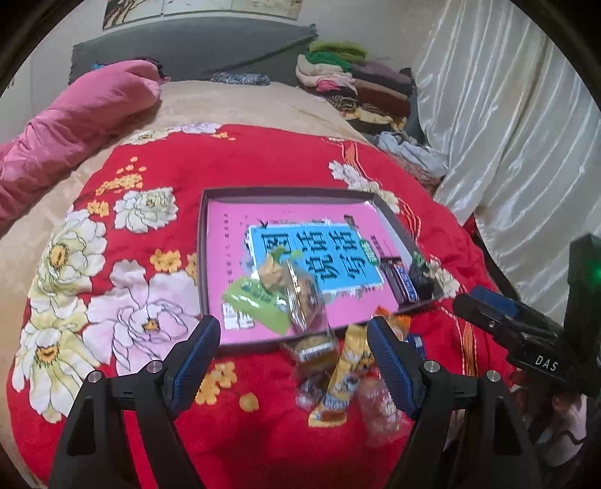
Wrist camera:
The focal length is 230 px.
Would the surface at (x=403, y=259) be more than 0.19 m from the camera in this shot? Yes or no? Yes.
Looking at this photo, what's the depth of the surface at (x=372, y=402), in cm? 17.4 cm.
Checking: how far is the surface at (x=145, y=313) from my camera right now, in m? 0.207 m.
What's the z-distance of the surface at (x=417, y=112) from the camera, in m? 1.405 m.
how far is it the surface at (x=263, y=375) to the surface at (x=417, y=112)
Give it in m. 2.025 m.
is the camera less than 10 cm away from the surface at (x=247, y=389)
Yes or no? No.
